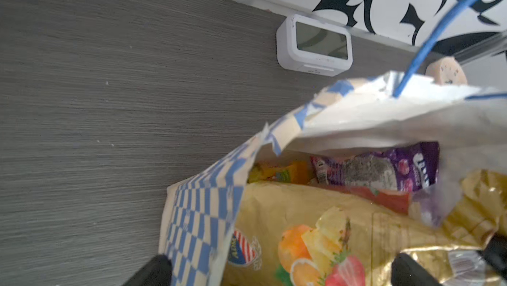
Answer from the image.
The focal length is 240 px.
[request] Which answer, left or right, is the true side of the gripper where the purple packet at x=391, y=172 sits in the camera view?
[reply] Right
[request] After a horizontal flip of the image, would the purple packet at x=391, y=172 sit on the left side of the white digital clock?
[reply] Yes
[request] If a left-to-right scan line sweeps across the photo, does it pass the gripper before or after the white digital clock?
[reply] Before
[request] If the gripper ignored the item closer to the image's top edge, which of the purple packet at x=391, y=172 or the white digital clock would it pick?
[reply] The purple packet
[request] If a flash went off at the camera, which object would its light reach last, the white digital clock or the purple packet at x=391, y=172?
[reply] The white digital clock
